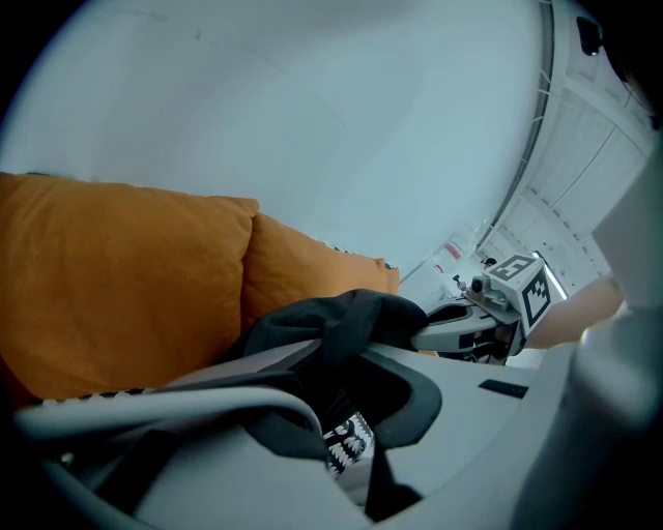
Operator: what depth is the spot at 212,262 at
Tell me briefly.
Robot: 6.9 inches from the camera.
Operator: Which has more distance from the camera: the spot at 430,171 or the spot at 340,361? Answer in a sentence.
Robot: It would be the spot at 430,171.
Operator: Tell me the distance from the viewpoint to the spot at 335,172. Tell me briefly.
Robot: Close to 13.6 inches.
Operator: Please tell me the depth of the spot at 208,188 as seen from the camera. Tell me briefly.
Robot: Somewhere near 9.0 inches.
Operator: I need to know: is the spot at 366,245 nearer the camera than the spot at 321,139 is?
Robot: No.
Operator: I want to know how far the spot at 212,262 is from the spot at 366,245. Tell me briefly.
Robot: Around 23.0 inches.
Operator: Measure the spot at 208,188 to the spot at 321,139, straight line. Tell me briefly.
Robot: Roughly 9.5 inches in a straight line.
